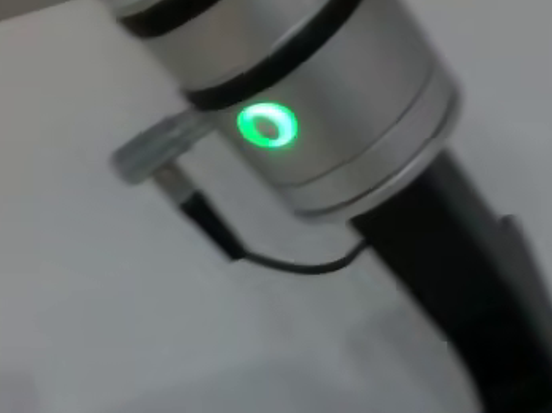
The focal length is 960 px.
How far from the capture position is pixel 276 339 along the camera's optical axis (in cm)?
45.4

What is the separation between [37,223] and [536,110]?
288mm

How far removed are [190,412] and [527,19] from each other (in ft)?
1.15

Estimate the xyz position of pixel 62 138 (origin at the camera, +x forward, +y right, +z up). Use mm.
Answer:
(577, -123, 39)

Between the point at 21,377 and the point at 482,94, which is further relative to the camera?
the point at 482,94

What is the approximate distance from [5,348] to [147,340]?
0.218 ft

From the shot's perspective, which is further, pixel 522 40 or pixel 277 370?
pixel 522 40

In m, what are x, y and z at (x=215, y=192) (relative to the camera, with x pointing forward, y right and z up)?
(0.532, -0.033, 0.007)

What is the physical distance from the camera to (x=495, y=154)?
0.53m

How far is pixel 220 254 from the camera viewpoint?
49.8 centimetres

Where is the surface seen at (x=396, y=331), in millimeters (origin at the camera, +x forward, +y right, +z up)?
(451, 57, -59)

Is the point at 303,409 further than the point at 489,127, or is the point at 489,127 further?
the point at 489,127

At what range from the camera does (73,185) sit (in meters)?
0.55

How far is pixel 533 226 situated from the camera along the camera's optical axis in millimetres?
492

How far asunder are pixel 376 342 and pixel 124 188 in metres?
0.18

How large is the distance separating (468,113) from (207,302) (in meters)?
0.20

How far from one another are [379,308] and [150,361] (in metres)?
0.11

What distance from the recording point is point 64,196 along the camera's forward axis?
0.54m

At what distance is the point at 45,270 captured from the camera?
1.646ft

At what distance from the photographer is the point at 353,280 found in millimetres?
476

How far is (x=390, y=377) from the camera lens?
43.2 cm
